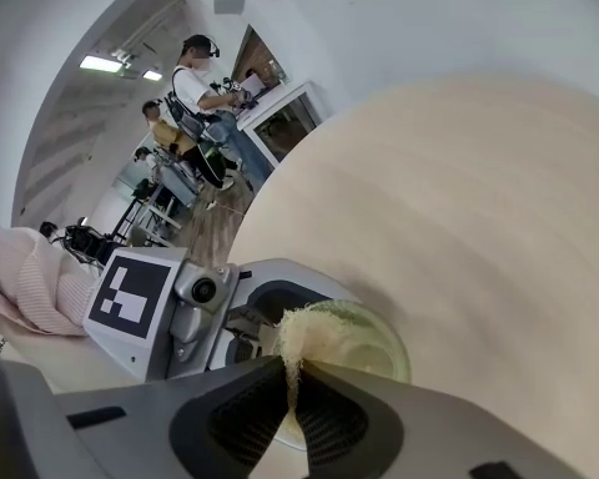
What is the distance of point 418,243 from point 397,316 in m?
0.09

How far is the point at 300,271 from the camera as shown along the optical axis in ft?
0.48

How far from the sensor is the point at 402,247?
203mm

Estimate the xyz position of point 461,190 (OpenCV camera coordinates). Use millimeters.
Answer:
(204, -67, 198)

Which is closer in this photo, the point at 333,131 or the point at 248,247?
the point at 248,247

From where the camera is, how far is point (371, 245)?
22.5 centimetres

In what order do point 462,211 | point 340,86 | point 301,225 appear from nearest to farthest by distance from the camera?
point 462,211, point 301,225, point 340,86

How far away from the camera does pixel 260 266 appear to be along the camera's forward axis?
0.15 meters

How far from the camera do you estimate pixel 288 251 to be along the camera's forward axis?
0.951 feet

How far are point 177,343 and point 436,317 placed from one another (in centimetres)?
21.5

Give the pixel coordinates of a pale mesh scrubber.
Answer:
(300, 333)

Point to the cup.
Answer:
[374,347]

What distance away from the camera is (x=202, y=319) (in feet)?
0.36

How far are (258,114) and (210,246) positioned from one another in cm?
151.1

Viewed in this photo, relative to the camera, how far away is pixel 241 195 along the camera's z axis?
2349 mm

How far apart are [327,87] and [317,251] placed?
4.602 feet

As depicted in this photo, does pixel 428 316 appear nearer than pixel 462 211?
Yes

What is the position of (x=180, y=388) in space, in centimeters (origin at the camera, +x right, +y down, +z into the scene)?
(-4.9, 5.9, 5.5)

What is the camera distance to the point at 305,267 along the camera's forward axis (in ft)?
0.49
